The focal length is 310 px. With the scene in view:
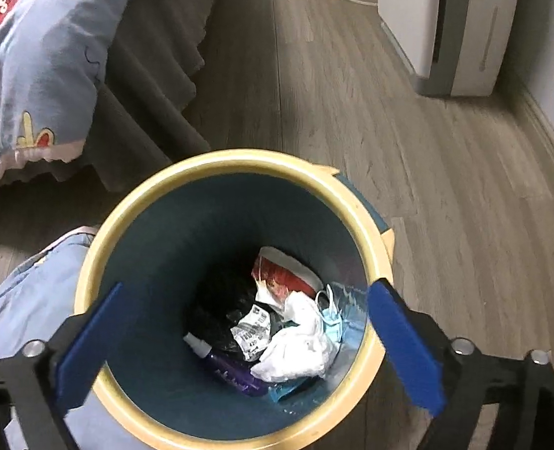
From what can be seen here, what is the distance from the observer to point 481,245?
46.0 centimetres

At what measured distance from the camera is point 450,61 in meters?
0.54

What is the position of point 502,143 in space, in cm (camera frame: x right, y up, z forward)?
(51.7, 16.9, 54.5)

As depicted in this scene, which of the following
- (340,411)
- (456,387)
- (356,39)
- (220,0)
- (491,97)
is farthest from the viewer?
(220,0)

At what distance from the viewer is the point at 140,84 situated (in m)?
0.36

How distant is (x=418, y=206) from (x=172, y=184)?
1.397 feet

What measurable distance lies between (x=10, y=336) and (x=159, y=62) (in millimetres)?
457

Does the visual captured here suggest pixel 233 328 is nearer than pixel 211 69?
Yes

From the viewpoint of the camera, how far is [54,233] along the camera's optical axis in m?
0.60

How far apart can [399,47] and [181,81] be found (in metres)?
0.58

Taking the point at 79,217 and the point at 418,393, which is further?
the point at 79,217

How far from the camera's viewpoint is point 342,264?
0.29 meters

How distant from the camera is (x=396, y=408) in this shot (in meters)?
0.37

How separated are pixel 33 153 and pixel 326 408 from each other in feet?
1.14

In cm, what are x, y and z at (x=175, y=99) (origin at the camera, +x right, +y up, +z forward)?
(-17.7, 22.2, 49.3)

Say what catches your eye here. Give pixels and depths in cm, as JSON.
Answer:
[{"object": "face mask", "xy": [330, 317], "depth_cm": 35.6}, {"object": "yellow-rimmed teal bin", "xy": [202, 437], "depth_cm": 17.8}, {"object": "purple spray bottle", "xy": [230, 369], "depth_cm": 37.7}]

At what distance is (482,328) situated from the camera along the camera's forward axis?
1.304 ft

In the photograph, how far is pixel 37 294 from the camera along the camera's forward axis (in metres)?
0.26
